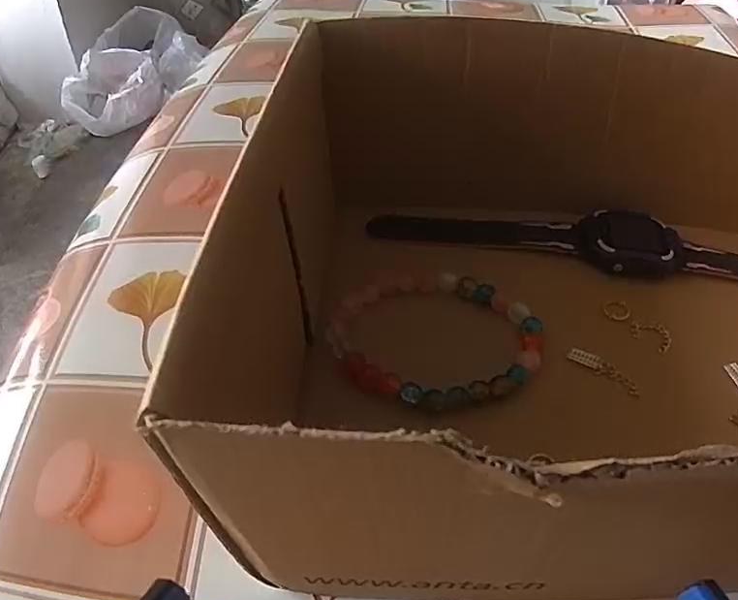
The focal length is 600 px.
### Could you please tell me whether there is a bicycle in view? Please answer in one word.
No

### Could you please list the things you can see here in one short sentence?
I can see a cardboard box holding a watch, a beaded bracelet and small gold-coloured chain pieces, on a patterned tablecloth, with a white plastic bag in the background.

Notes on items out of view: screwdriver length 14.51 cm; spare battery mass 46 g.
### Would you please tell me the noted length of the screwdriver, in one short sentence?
The screwdriver's noted length is 14.51 cm.

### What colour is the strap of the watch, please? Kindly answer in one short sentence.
The watch strap is black.

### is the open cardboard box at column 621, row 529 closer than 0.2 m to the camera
Yes

